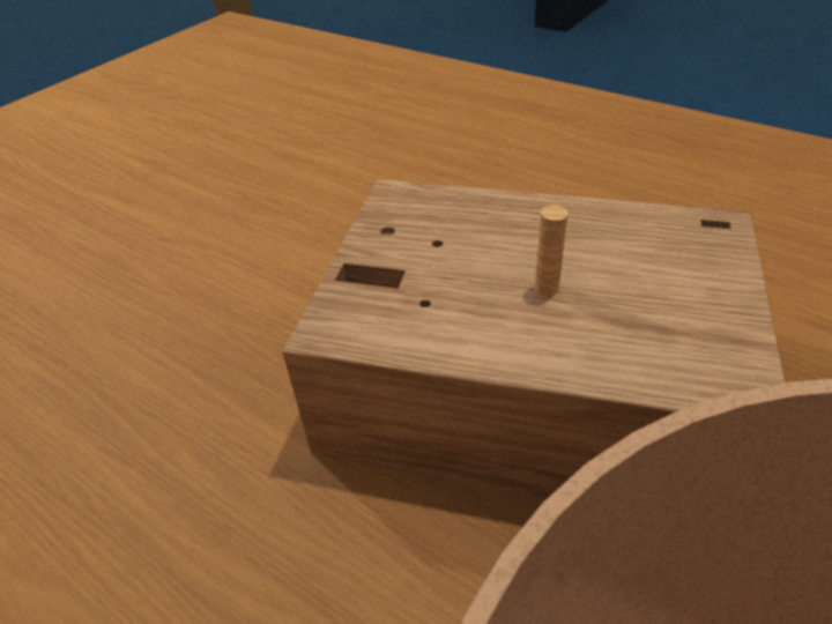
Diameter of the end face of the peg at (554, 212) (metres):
0.01
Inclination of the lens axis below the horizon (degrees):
43
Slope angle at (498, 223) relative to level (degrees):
0
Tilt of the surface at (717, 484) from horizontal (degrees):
78
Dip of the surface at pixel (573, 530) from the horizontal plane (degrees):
84
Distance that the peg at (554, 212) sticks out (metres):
0.04
